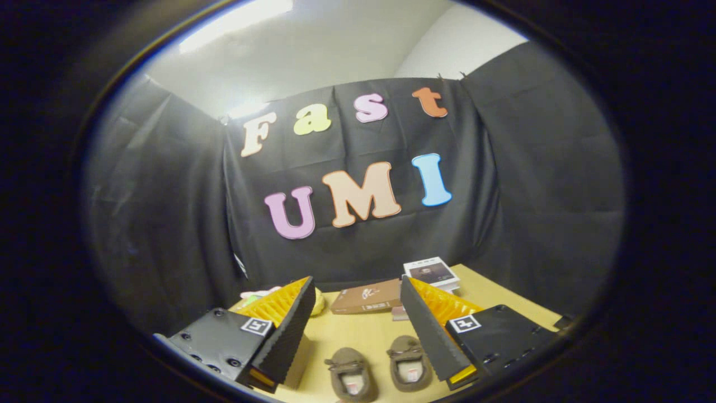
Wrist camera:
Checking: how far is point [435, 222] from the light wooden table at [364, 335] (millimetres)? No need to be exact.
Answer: Approx. 704 millimeters.
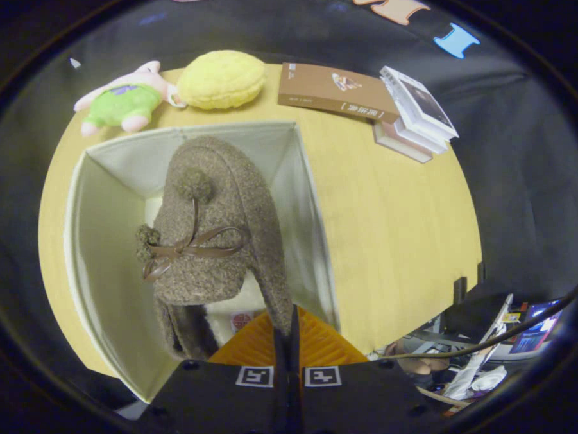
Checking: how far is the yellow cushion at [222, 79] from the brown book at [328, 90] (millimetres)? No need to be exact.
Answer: Approx. 216 millimeters.
